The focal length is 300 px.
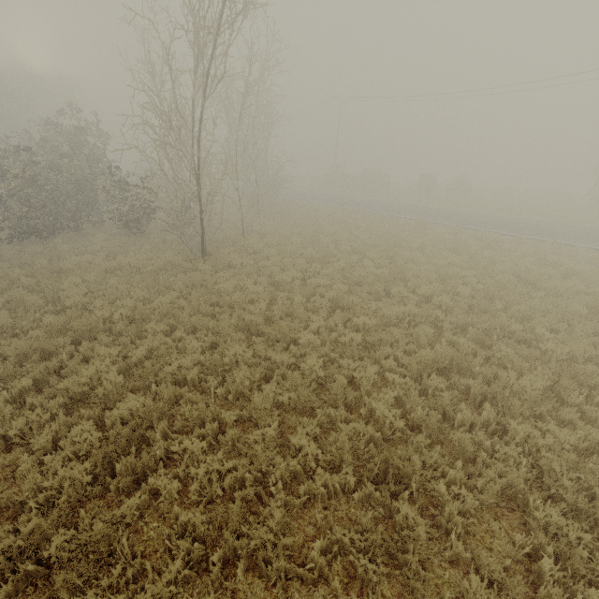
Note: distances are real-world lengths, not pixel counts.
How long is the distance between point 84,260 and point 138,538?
507 inches

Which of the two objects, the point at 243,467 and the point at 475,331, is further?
the point at 475,331

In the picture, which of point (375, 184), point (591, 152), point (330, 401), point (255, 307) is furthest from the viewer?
point (591, 152)

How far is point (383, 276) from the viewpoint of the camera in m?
11.7

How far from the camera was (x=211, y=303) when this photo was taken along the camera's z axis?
1016 cm

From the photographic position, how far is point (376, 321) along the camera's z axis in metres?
8.48

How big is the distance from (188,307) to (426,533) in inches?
312

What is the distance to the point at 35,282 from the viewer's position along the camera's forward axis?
11.3m

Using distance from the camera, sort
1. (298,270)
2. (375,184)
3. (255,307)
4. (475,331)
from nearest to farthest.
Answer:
(475,331), (255,307), (298,270), (375,184)

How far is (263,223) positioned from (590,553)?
21.4 meters

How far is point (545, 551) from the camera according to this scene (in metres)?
3.79

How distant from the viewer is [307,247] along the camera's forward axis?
1619 cm

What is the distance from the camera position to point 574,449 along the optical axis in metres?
5.16

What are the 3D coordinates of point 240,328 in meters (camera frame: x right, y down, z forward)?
(-1.72, 0.83, 8.66)

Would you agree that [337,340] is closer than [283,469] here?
No

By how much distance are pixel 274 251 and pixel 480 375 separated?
10472 mm

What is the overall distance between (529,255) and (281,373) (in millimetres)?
15300

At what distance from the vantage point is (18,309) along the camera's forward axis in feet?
28.7

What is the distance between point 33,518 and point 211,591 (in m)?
2.44

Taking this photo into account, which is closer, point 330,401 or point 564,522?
point 564,522

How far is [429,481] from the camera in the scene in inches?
189
